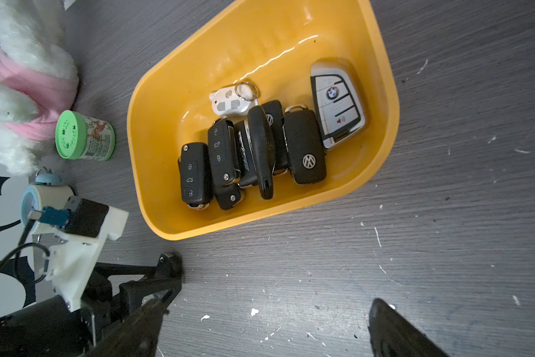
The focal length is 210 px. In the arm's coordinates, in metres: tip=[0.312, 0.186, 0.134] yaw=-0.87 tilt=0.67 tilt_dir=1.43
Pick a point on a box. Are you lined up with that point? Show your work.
Box: pixel (149, 162)
Spot straight below the gripper: (331, 247)
Error right in the picture ≈ -0.192 m
Error up in the picture ≈ 0.080 m
Picture right, in the arm's axes = (cos(yaw), sin(yaw)) = (cos(-0.87), sin(-0.87)) = (0.645, -0.764)
Picture up, in the arm's axes = (-sin(yaw), cos(yaw)) = (0.764, 0.645)
Move = error right * picture right + error up * picture up = -0.192 * (0.645, -0.764) + 0.080 * (0.764, 0.645) = (-0.063, 0.198) m
New position = tip + move = (0.312, 0.186) + (-0.063, 0.198) = (0.249, 0.384) m
Distance to move = sqrt((-0.063)^2 + 0.198^2) = 0.208 m
Lined up (within 0.02 m)? 0.208 >= 0.02, so no
